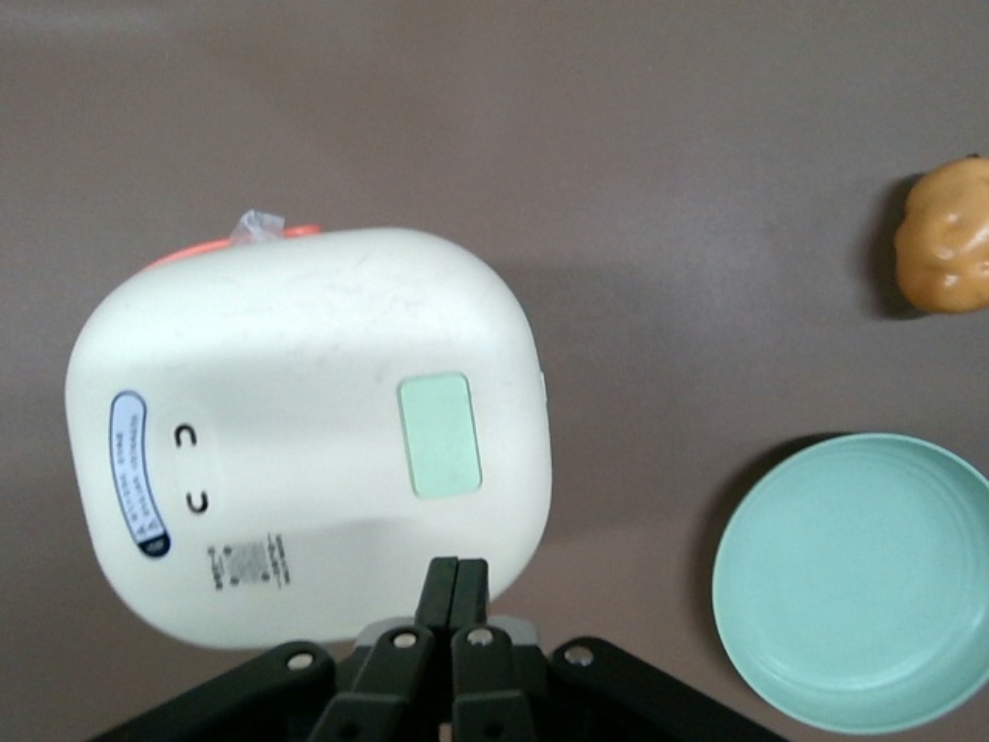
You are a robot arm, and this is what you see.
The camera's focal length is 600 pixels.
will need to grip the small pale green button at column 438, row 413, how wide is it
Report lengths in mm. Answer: Around 25 mm across.
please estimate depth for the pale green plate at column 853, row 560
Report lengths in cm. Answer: 39.3 cm from the camera.
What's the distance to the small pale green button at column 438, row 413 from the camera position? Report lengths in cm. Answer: Approximately 21.5 cm.
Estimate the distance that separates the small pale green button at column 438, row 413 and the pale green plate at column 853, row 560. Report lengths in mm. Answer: Approximately 332 mm.
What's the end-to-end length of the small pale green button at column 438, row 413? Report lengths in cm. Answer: Best guess, 4.4 cm.
